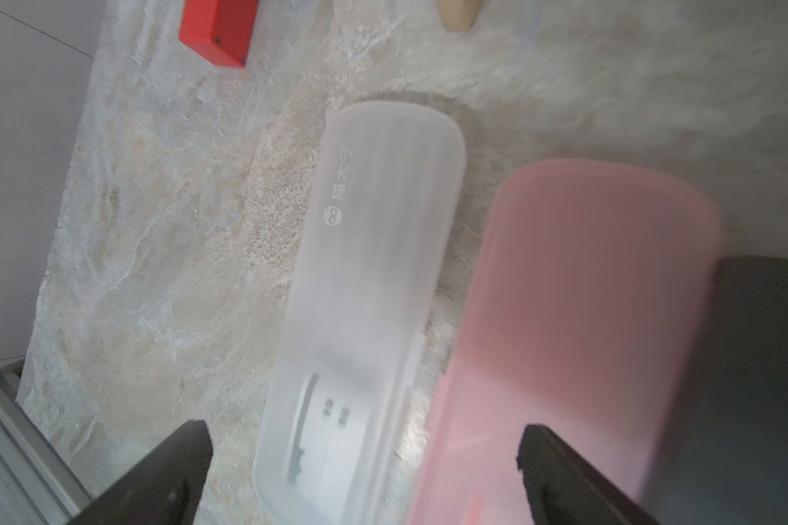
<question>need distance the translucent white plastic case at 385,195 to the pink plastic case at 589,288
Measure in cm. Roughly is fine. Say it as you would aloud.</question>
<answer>ten centimetres</answer>
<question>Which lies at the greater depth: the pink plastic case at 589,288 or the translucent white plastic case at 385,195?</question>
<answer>the translucent white plastic case</answer>
